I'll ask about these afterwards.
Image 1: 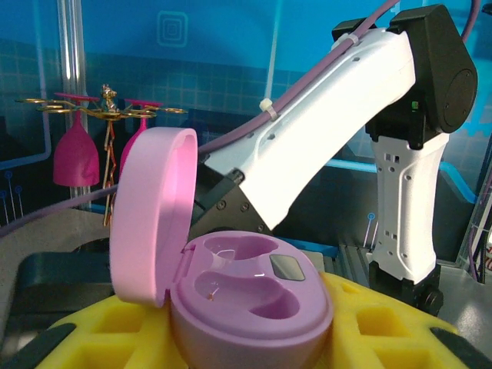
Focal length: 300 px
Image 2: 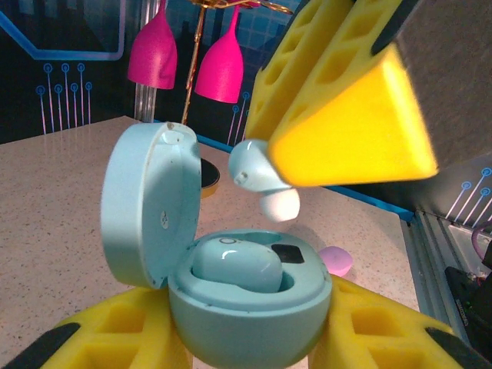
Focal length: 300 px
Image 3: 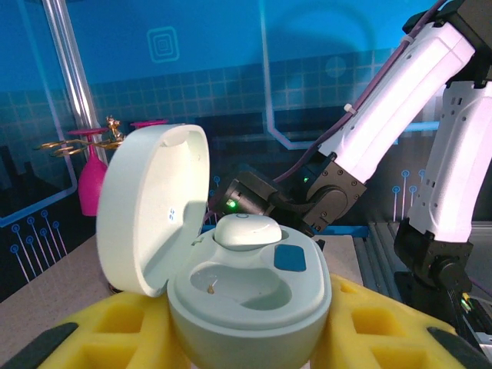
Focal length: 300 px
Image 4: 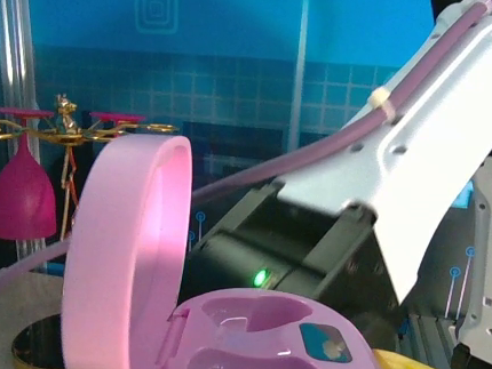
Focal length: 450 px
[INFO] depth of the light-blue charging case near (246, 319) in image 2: 2.2 inches
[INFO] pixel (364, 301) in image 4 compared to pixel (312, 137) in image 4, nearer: pixel (364, 301) in image 4
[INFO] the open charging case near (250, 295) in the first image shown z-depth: 2.9 inches
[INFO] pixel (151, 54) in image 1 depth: 28.7 inches
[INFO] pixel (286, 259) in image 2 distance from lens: 3.1 inches
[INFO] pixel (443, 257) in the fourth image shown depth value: 28.1 inches
